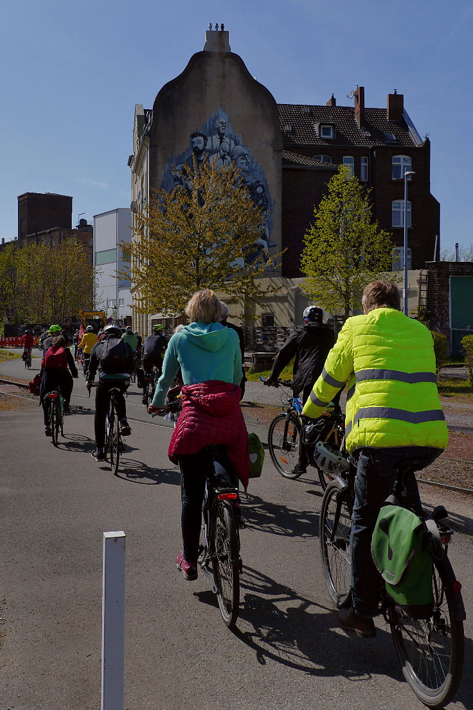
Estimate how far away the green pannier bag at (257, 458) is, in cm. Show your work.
Opposite edges: (254, 433), (256, 478)
Real size ≈ 34.2 cm
Size in pixels = √((256 - 254)² + (478 - 433)²) = 45 px
Focal length ≈ 680 px
Distance from the camera = focal length · real size / size in pixels = 680 · 34.2 / 45 = 516.8 cm
